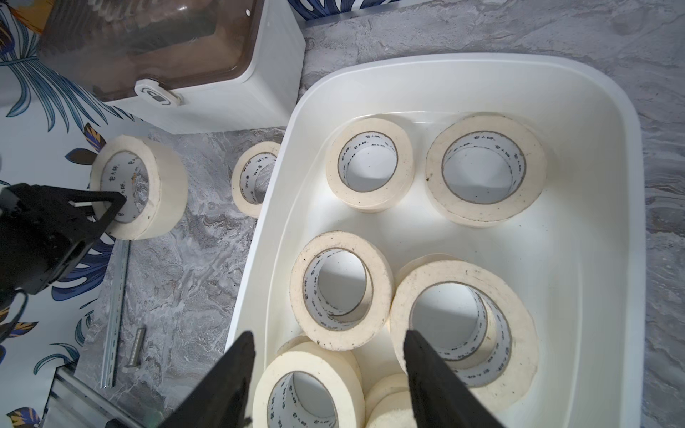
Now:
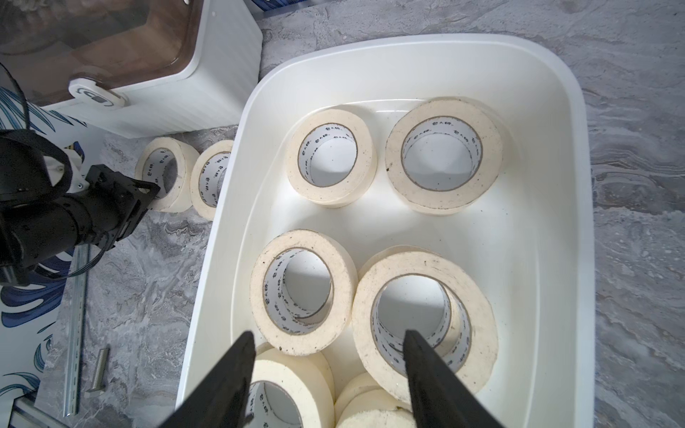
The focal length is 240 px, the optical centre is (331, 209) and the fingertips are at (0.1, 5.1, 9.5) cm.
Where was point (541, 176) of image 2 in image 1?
[588, 196]
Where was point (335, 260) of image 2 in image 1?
[375, 263]
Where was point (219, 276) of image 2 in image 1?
[260, 270]
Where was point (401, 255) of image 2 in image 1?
[442, 263]
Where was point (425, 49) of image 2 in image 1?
[472, 67]
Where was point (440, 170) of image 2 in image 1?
[479, 183]
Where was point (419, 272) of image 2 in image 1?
[460, 280]
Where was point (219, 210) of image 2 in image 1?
[265, 208]
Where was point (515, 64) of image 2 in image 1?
[567, 85]
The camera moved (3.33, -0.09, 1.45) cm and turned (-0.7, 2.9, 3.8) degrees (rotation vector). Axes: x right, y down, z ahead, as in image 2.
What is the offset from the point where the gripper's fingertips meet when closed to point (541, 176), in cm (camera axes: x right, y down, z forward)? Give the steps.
Match in image 1: (588, 196)
Lens distortion: small
Corrected for the turn = (588, 196) rotated by (0.7, -2.9, -3.8) degrees = (562, 178)
Disparity in x = 562 − 541 = 21 px
Pixels from centre = 562 − 331 = 231 px
Depth = (focal length × move right − pixels from centre × move ahead) / disparity = (240 × 3.33 − 231 × 1.45) / 21 = (799.2 − 334.95) / 21 = 464.25 / 21 = 22.1 cm
Right of the camera ≈ 19.4 cm
Down from the camera ≈ -2.9 cm
Offset = (right, down, depth) − fingertips = (19.4, -2.9, 22.1) − (0.1, 5.1, 9.5) = (19.3, -8.0, 12.6) cm
Would closing now pinch that exact spot? no
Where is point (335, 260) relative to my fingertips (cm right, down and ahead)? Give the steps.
Match in image 1: (375, 263)
Lens distortion: small
Corrected for the turn = (375, 263) rotated by (0.7, -2.9, -3.8) degrees = (366, 257)
Disparity in x = 366 − 335 = 31 px
Pixels from centre = 366 − 331 = 35 px
Depth = (focal length × move right − pixels from centre × move ahead) / disparity = (240 × 3.33 − 35 × 1.45) / 31 = (799.2 − 50.75) / 31 = 748.45 / 31 = 24.1 cm
Right of the camera ≈ 0.4 cm
Down from the camera ≈ 4.8 cm
Offset = (right, down, depth) − fingertips = (0.4, 4.8, 24.1) − (0.1, 5.1, 9.5) = (0.3, -0.3, 14.6) cm
Would closing now pinch that exact spot? no
